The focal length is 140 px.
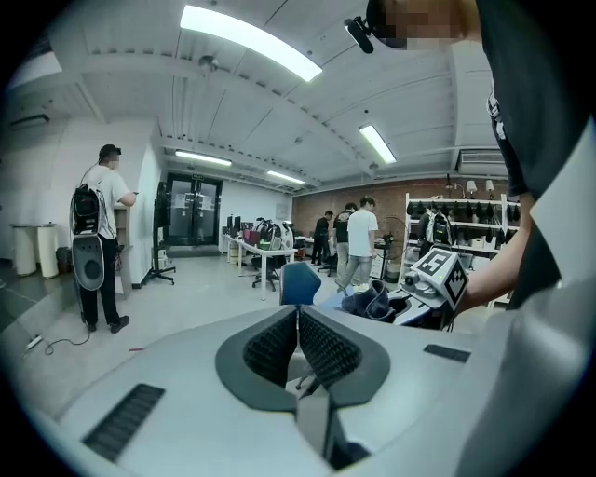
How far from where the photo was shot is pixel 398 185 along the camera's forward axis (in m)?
3.312

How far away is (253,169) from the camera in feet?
14.190

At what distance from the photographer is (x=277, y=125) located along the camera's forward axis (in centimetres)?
221.3

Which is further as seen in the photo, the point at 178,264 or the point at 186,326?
the point at 178,264

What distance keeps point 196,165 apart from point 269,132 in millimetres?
2803

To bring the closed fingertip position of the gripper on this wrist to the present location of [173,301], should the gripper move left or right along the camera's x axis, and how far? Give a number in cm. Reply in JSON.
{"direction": "left", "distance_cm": 183.0}

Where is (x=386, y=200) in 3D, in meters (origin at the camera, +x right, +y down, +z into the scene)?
(2.557, -0.988, 3.588)

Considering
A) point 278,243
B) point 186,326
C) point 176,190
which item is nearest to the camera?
point 186,326

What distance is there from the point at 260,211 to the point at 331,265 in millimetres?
3658

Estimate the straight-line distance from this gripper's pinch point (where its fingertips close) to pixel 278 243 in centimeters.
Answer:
204.9

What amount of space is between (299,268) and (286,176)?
3446 mm

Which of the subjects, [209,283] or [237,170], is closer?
[209,283]

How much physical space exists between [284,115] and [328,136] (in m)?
0.919

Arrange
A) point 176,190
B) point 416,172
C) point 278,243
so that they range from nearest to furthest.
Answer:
point 278,243 → point 416,172 → point 176,190

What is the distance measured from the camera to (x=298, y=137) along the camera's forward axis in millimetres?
2586

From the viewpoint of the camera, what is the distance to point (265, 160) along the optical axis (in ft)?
12.242

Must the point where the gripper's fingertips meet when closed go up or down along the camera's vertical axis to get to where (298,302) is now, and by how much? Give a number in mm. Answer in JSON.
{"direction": "down", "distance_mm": 519}

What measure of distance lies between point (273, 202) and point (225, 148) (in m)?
3.186

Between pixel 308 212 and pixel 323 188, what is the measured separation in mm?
1173

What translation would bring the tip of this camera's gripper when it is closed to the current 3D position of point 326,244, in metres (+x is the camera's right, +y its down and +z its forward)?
(0.758, 0.189, 3.472)

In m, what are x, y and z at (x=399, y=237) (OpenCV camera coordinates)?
(2.780, 0.052, 3.303)

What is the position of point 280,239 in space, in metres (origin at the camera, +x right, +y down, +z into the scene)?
(-0.247, 0.073, 2.161)

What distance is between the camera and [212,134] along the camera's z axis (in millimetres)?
2338

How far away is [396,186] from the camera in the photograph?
3.352 meters

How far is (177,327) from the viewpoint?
1.131 m

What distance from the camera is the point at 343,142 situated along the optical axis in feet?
8.248

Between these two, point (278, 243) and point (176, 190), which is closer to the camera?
point (278, 243)
